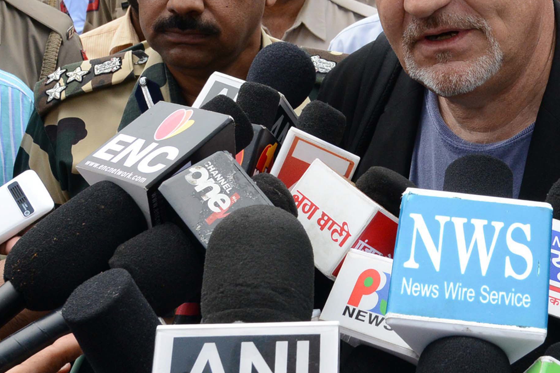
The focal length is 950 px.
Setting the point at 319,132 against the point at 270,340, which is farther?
the point at 319,132

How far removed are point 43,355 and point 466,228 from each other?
0.82m

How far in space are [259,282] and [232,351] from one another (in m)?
0.10

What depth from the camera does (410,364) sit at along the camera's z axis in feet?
5.08

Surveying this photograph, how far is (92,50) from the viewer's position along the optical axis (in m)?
5.05

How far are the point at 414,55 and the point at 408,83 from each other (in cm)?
30

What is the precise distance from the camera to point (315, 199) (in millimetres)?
1710

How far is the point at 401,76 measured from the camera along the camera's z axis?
271cm

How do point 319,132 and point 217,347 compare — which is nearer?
point 217,347

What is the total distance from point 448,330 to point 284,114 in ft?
2.78

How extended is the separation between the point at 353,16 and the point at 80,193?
4.28m

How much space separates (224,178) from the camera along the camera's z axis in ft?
4.94

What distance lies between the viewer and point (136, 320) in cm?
139

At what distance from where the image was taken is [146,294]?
1491 millimetres

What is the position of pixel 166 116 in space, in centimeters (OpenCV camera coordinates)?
(-19, -12, 168)

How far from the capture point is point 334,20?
5481 mm

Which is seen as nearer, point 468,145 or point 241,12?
point 468,145

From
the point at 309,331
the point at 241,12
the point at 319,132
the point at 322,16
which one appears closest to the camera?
the point at 309,331

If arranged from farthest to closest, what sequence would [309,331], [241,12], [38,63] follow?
[38,63] → [241,12] → [309,331]

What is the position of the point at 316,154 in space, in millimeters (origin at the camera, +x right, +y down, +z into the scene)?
(75, -66, 1955)

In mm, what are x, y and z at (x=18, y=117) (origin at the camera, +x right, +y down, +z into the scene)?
(-788, -213, 3016)

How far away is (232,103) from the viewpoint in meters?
1.76

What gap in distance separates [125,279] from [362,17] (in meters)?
4.65
